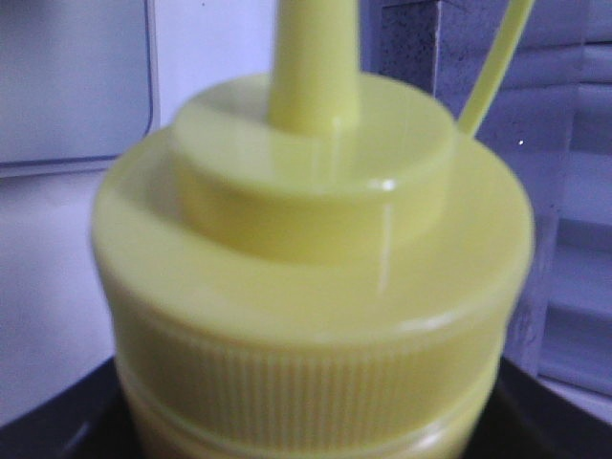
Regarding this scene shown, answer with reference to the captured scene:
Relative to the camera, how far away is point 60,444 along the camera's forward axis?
0.200ft

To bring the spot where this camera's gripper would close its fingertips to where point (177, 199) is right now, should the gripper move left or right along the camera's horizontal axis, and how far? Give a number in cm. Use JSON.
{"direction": "left", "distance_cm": 2.1}

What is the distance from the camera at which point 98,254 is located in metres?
0.061

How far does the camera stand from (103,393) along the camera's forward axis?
2.85 inches

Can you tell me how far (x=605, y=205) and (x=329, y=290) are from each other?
0.925 metres

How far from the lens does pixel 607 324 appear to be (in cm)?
85.6

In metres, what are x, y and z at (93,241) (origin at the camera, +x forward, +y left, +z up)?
(0.063, 0.028, -0.003)

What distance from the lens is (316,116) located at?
0.215 ft

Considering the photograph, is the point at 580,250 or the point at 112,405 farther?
the point at 580,250

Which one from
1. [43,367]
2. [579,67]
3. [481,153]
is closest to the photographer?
[481,153]

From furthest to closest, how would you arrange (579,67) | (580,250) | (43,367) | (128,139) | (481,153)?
(580,250), (579,67), (43,367), (128,139), (481,153)

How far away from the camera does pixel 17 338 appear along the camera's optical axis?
206 mm

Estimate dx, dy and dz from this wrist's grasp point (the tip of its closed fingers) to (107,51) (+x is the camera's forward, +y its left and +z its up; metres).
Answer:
(0.066, 0.078, 0.096)

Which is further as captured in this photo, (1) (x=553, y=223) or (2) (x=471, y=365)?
(1) (x=553, y=223)

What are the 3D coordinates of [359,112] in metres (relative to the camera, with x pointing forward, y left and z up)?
(0.072, -0.009, 0.016)

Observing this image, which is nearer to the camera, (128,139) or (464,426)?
(464,426)

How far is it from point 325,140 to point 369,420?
37mm

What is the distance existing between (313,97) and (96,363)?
223 millimetres

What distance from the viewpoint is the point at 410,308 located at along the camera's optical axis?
0.057 m

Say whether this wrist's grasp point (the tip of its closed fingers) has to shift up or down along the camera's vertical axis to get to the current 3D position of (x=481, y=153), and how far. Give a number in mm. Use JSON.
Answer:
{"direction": "up", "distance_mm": 44}

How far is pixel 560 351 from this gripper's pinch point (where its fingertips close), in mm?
950

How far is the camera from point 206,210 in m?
0.062

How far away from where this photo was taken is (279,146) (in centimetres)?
6.4

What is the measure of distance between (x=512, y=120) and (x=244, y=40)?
285 millimetres

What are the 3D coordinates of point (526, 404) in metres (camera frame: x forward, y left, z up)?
(0.071, -0.033, -0.028)
